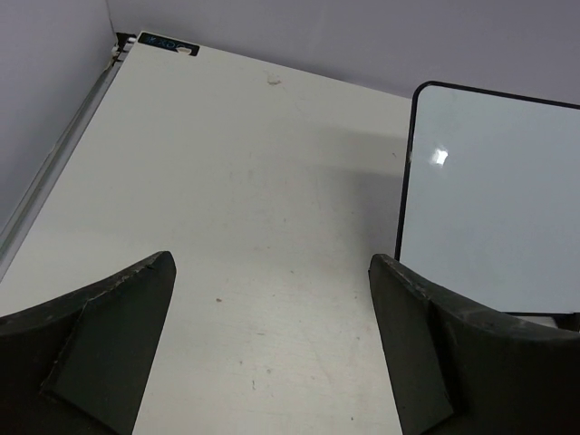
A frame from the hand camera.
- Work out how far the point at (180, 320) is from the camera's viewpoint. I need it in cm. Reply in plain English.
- Roughly 43.1 centimeters.
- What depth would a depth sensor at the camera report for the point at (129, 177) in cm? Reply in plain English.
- I'd say 51.3 centimeters.
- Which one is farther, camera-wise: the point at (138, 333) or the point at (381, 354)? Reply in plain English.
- It would be the point at (381, 354).
